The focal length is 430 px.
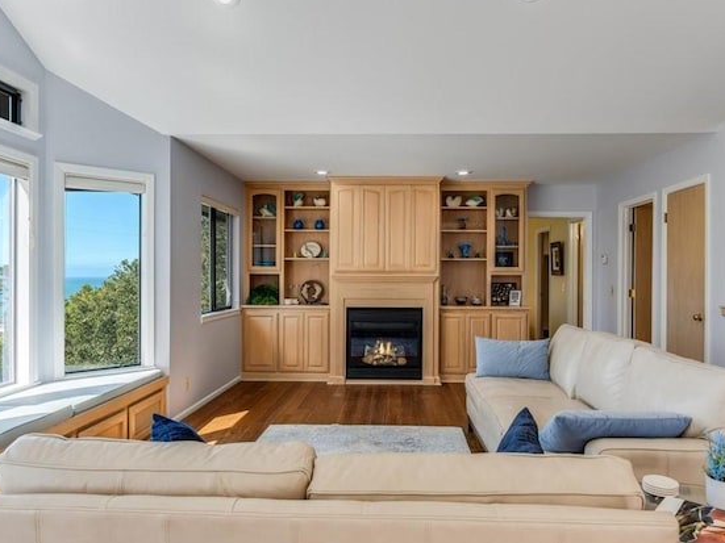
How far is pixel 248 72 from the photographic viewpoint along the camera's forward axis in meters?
2.96

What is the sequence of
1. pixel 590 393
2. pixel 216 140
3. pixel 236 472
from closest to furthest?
pixel 236 472 → pixel 590 393 → pixel 216 140

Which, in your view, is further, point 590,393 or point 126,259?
point 126,259

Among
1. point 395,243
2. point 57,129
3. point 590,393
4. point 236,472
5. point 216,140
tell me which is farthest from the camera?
point 395,243

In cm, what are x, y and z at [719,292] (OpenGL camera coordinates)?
(286, -17, -327)

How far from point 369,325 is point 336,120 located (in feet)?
8.22

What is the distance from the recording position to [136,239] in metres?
3.62

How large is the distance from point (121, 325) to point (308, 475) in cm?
313

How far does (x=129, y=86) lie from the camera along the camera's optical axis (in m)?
3.13

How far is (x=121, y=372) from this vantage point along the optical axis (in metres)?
3.45

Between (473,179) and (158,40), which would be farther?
(473,179)

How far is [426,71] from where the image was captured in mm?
2866

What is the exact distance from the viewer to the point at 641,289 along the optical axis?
4.56m

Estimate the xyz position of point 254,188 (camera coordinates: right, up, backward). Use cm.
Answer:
(-135, 104, -544)

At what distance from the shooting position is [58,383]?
309cm

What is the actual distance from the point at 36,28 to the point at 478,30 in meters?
2.77

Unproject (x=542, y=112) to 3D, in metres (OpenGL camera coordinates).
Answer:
(1.37, 1.21, -3.19)

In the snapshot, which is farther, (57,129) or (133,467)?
(57,129)

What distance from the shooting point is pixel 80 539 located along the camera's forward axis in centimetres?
92

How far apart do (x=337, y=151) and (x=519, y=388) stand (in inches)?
102

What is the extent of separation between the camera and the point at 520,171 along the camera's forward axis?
186 inches

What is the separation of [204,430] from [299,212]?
2980 millimetres

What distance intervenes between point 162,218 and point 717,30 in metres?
4.06
